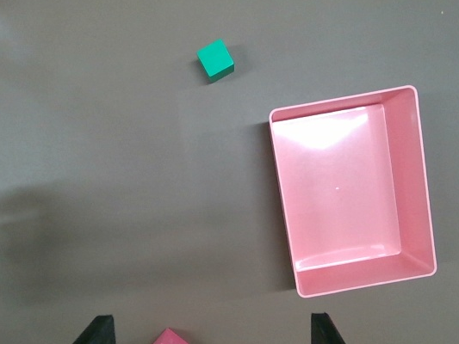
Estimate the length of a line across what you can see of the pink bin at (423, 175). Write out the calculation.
Physical span ≈ 32.7 cm
Edge pixels: (341, 98), (372, 286)
Apparent span = sqrt((372 - 341)^2 + (286 - 98)^2) = 191 px
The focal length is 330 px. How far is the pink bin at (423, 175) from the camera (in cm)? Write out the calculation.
Distance from the camera = focal length * physical span / apparent span = 330 * 32.7 / 191 = 56.5 cm
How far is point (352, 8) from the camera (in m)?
0.60
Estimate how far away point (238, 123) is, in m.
0.63
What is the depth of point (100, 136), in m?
0.63
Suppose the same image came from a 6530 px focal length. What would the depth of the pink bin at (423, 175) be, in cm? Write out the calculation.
Distance from the camera = focal length * physical span / apparent span = 6530 * 32.7 / 191 = 1118.0 cm
